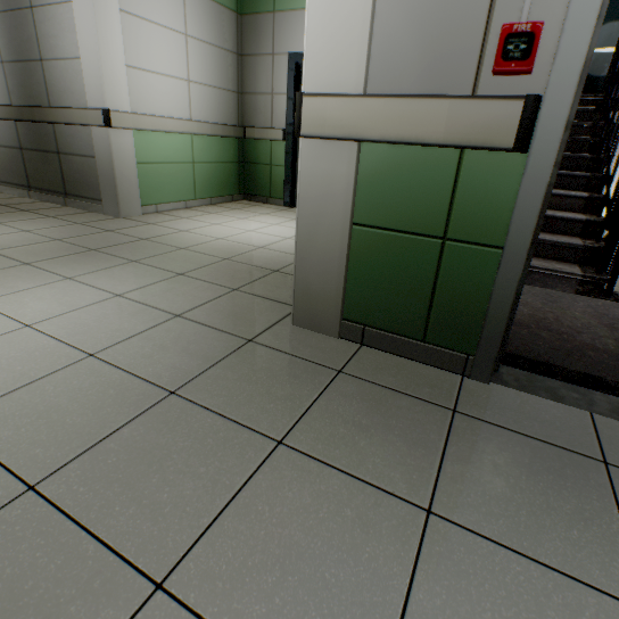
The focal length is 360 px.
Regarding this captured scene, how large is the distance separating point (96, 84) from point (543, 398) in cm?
477

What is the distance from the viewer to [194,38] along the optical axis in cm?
452

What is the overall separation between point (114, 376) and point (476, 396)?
59.9 inches

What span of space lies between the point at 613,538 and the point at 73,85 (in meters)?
5.47

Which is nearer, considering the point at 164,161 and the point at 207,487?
the point at 207,487

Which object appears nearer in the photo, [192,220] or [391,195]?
[391,195]

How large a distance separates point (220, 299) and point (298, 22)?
456 centimetres

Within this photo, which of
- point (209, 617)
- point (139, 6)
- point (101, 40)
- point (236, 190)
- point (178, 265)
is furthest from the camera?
point (236, 190)

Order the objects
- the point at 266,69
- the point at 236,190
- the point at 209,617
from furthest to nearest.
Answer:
the point at 236,190 → the point at 266,69 → the point at 209,617

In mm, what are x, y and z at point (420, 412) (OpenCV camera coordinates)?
(436, 402, 1439)

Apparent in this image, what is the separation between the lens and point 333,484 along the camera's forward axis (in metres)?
1.12

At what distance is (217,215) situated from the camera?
4.80 metres

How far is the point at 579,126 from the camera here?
4.00 metres

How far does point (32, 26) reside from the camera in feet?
12.9

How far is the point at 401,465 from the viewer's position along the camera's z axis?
119cm

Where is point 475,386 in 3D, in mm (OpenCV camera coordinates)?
(736, 339, 1618)

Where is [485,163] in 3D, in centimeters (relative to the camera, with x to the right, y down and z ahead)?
(68, -56, 136)

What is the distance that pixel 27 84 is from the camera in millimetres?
4306

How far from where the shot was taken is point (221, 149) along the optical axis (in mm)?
5438

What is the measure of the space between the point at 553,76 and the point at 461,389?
3.97 feet

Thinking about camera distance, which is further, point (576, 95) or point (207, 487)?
point (576, 95)

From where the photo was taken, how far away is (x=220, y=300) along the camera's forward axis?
2.30 meters

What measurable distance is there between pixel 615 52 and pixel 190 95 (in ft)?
17.2
